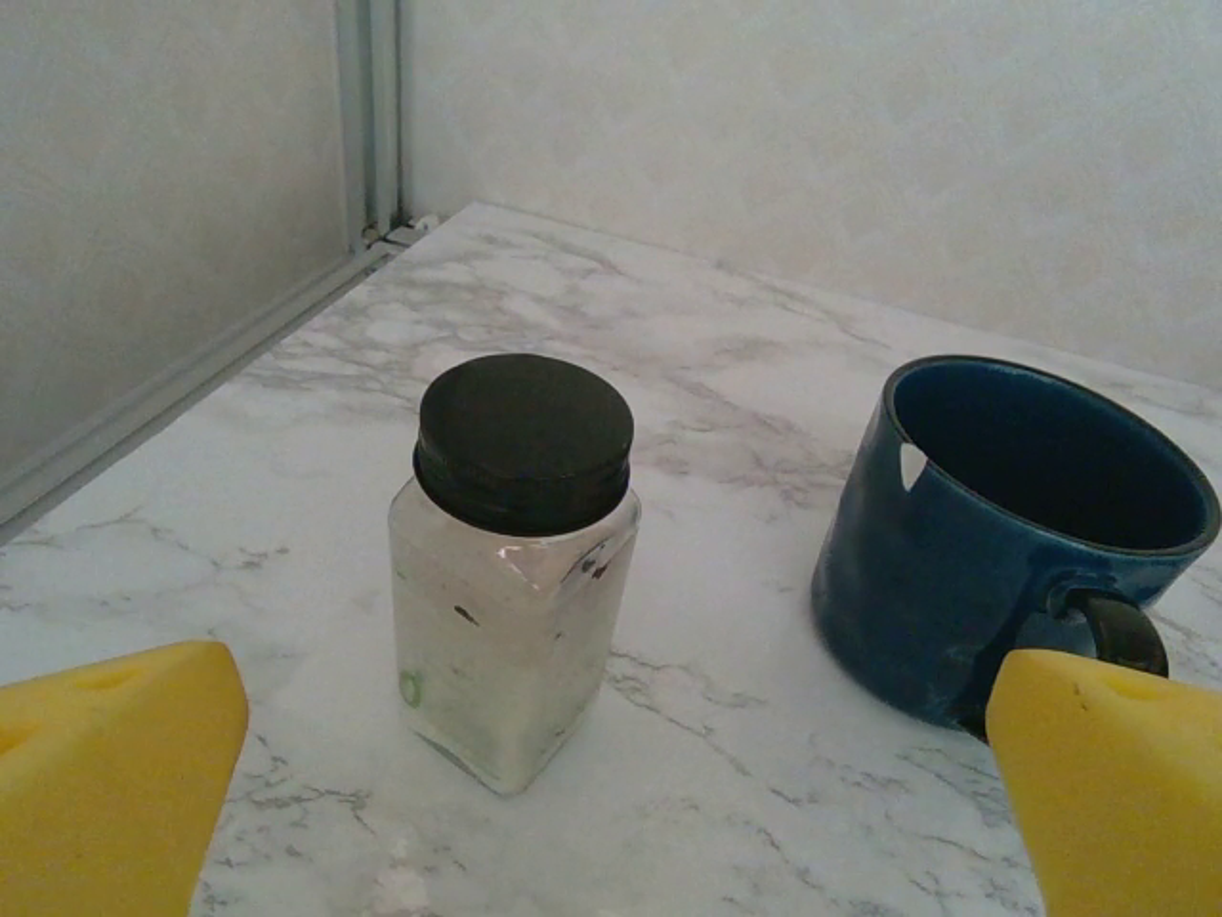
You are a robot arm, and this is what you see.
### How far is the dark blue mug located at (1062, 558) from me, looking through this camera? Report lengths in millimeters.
Roughly 174 mm.

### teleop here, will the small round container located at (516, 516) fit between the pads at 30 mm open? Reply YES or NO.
NO

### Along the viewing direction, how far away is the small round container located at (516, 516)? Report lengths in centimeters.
It's about 13.7 cm away.

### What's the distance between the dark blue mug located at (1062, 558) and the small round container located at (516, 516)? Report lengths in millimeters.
My estimate is 130 mm.

